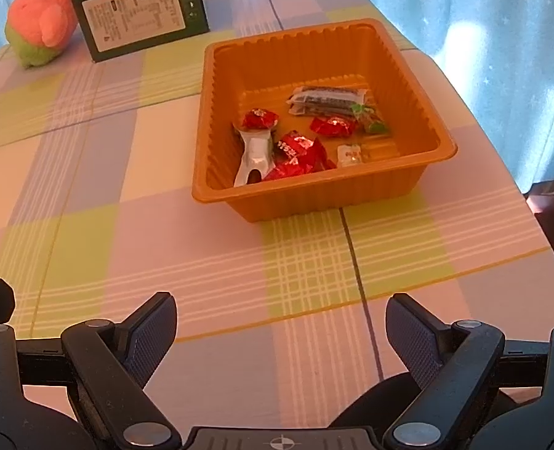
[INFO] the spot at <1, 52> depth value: 83.9 centimeters
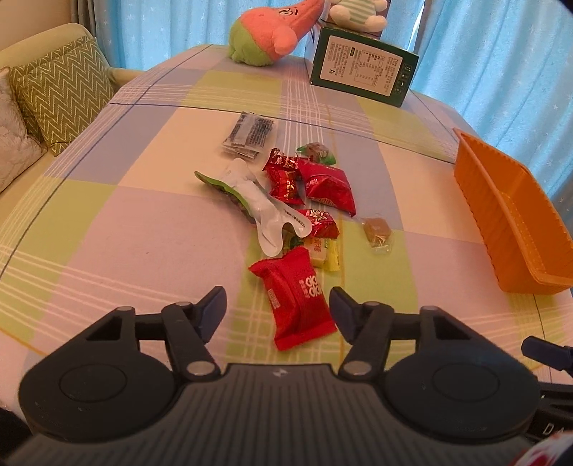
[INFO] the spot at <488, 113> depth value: 63.0 centimeters
